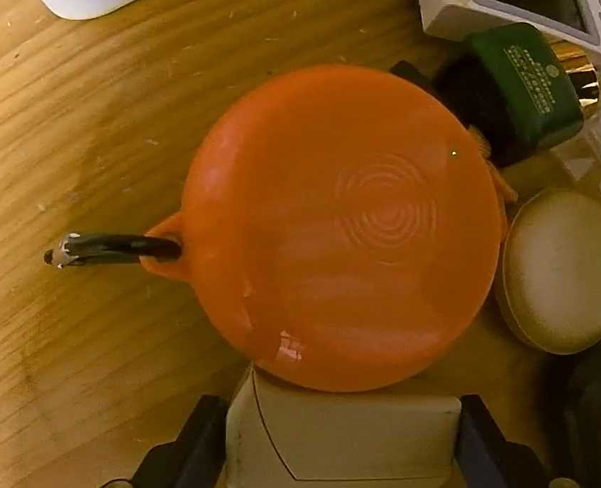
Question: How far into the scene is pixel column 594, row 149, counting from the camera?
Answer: 134 mm

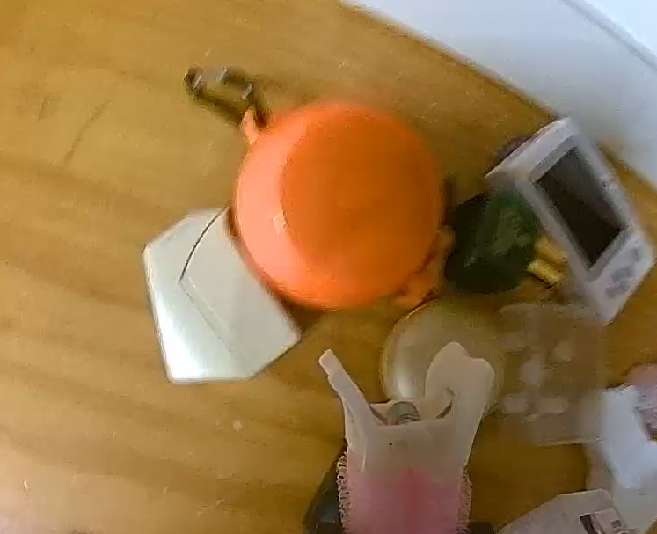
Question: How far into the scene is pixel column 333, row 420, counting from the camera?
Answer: 207 mm

